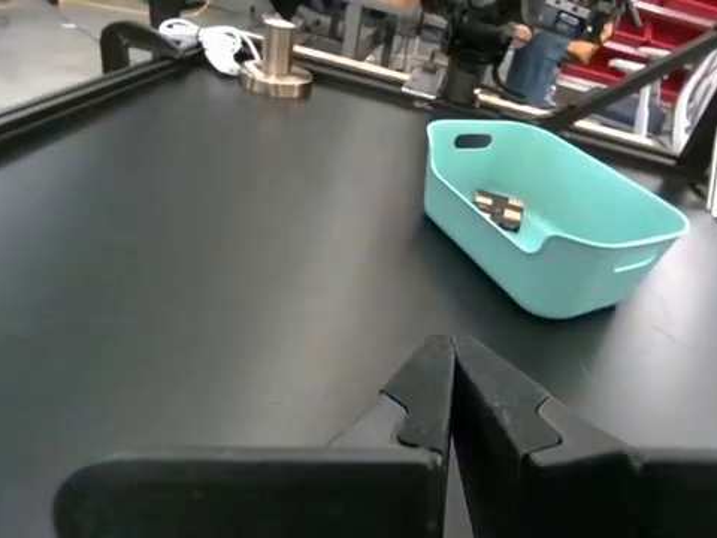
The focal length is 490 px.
Compare the teal bin seen at (550,217) with the spot at (24,66): which one is closer to the camera? Answer in JSON. Answer: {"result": "teal bin seen at (550,217)"}
What's the z-distance of the spot at (247,432) from the camera (m)? Answer in JSON. Answer: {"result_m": 0.258}
Find the real distance, not the image one, between the teal bin seen at (550,217) and the spot at (678,202). Measure in m. Answer in JSON. Answer: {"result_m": 0.313}
